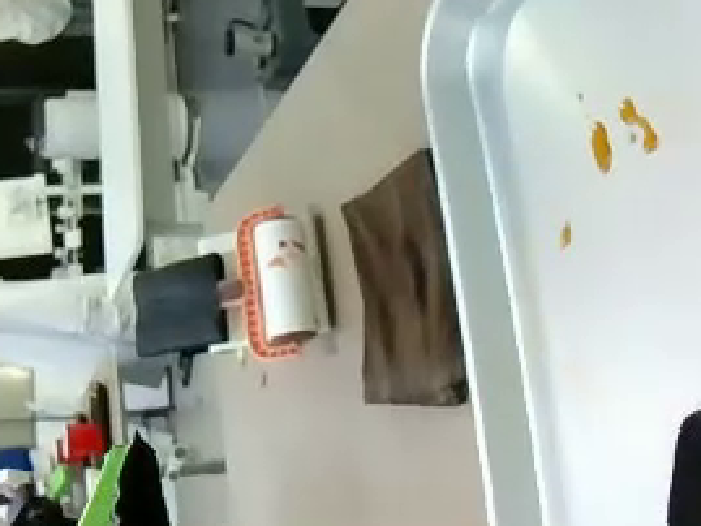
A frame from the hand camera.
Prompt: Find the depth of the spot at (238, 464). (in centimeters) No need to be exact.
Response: 115 cm

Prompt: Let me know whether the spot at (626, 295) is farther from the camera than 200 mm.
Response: yes

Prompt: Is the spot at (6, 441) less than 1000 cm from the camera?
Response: yes

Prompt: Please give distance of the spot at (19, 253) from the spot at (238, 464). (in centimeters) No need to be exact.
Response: 428 cm

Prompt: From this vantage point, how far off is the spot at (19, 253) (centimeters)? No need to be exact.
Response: 507 cm

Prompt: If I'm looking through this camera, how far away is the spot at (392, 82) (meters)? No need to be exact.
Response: 0.67 m

